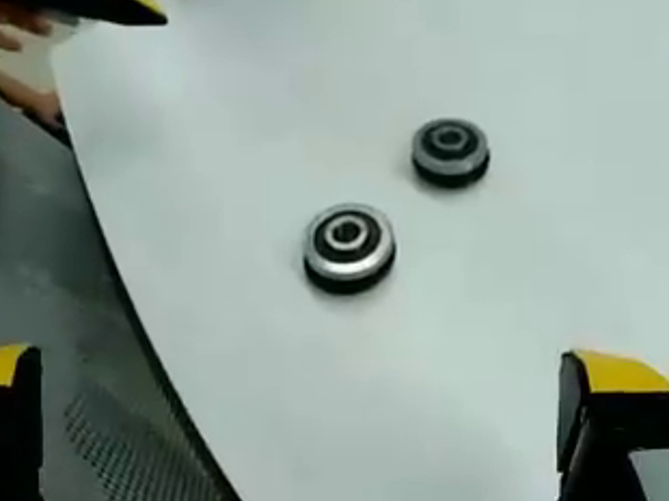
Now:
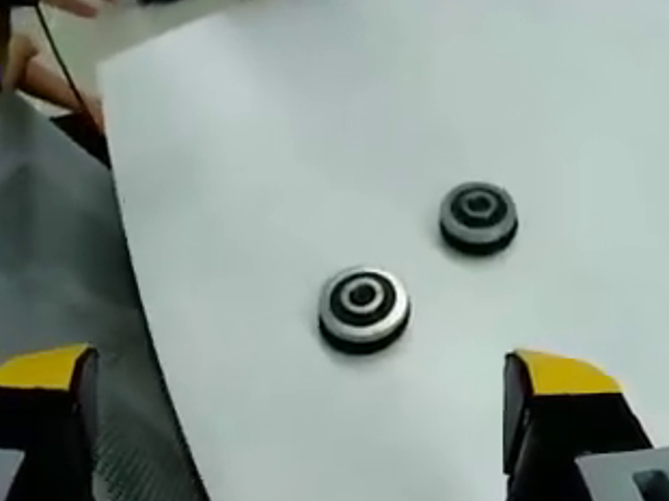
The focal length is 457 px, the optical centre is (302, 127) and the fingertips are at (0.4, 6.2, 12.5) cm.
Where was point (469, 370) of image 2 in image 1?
[458, 307]
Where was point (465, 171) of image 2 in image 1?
[432, 109]
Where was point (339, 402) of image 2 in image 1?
[330, 345]
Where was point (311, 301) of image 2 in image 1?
[293, 243]
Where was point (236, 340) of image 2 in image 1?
[217, 291]
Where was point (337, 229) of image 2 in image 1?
[307, 175]
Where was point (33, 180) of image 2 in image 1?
out of view
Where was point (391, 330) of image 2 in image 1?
[378, 266]
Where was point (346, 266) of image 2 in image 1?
[327, 206]
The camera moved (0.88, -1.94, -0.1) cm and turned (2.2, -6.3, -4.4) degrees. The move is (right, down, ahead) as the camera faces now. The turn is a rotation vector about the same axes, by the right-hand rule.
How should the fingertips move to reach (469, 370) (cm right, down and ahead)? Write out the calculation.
Same point in image 1: (458, 307)
Lens distortion: too large to triangulate
Depth by eye ≈ 17.4 cm
Right of the camera ≈ 7.5 cm
Down from the camera ≈ 10.8 cm
Offset = (right, down, depth) − fingertips = (7.5, 10.8, 17.4) − (0.4, 6.2, 12.5) = (7.1, 4.6, 4.9) cm
If I closed now, would that point be between the fingertips? no
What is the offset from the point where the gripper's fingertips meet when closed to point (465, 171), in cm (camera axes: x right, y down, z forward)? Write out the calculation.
Same point in image 1: (432, 109)
Lens distortion: too large to triangulate
Depth by eye ≈ 28.1 cm
Right of the camera ≈ 10.5 cm
Down from the camera ≈ 2.8 cm
Offset = (right, down, depth) − fingertips = (10.5, 2.8, 28.1) − (0.4, 6.2, 12.5) = (10.1, -3.4, 15.6) cm
If I closed now, would that point be between the fingertips? no
